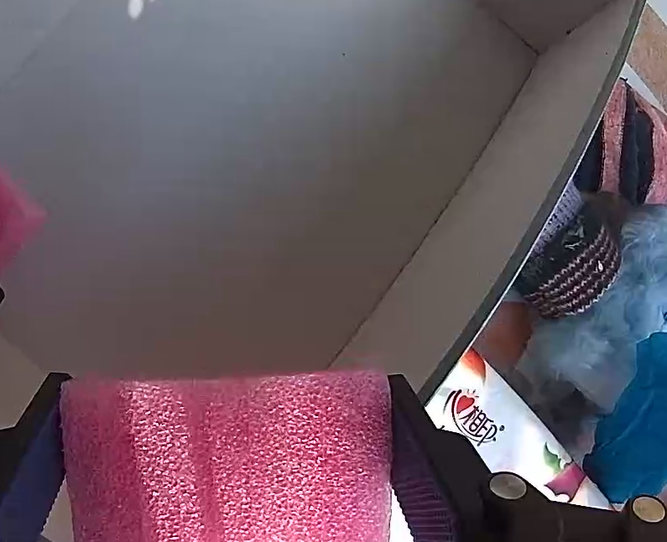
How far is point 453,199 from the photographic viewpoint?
0.763ft

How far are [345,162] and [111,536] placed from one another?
0.18 meters

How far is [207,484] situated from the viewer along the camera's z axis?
0.09 meters

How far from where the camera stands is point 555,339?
0.22 meters

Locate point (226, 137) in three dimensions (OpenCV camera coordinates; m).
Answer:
(-0.045, -0.058, 0.215)

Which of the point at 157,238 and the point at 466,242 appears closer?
the point at 466,242

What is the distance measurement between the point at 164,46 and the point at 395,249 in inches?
5.48

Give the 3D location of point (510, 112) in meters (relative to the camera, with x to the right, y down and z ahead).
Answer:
(0.089, -0.075, 0.234)

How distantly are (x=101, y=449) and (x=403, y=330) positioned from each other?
108 millimetres

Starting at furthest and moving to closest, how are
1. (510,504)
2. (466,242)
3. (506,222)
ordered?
(466,242)
(506,222)
(510,504)

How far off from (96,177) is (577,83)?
0.20 m

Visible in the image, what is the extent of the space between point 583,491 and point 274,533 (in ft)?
0.48

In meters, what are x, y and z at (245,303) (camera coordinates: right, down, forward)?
(-0.037, 0.014, 0.216)

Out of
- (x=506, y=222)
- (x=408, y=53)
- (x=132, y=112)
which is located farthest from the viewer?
(x=408, y=53)

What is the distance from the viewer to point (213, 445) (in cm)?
9.6

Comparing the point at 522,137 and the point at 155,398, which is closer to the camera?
the point at 155,398

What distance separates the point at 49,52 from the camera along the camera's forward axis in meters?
0.20

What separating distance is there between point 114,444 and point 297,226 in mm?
142

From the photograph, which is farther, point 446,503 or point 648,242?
point 648,242

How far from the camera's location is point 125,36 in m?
0.21

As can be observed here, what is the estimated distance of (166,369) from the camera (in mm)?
209

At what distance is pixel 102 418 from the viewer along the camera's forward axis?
0.302ft

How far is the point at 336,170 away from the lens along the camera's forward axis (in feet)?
0.73
